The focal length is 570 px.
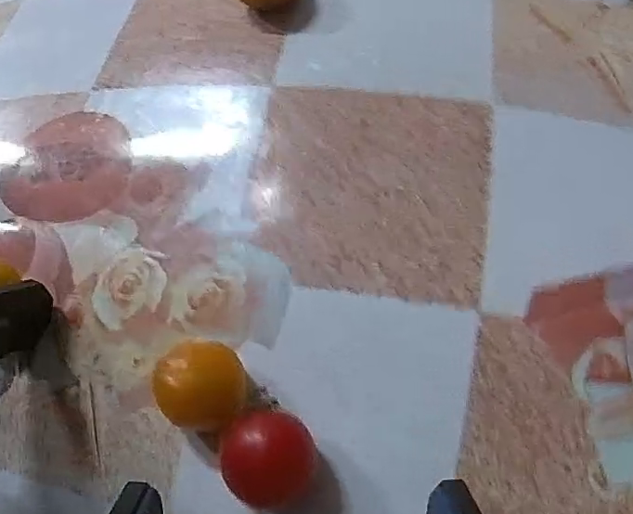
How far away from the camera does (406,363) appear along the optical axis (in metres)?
0.132

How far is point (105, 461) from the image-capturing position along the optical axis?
0.133 meters

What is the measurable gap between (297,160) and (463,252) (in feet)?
0.172

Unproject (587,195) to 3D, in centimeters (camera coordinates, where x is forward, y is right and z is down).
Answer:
(14.3, 7.3, -1.9)

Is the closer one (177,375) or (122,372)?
(177,375)

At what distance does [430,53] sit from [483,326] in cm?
8.8

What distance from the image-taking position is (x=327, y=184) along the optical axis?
0.506ft

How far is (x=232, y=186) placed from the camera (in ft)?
0.519

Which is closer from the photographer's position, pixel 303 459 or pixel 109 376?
pixel 303 459

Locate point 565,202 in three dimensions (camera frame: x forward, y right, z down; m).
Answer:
(0.143, 0.066, -0.016)

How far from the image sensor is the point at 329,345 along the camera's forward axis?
0.136 m

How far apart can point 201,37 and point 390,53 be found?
64 mm

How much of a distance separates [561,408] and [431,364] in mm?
33

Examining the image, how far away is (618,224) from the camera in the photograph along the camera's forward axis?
138 millimetres

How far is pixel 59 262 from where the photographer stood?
0.158 metres

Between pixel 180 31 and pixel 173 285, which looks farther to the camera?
pixel 180 31

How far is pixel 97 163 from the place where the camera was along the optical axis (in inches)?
6.69
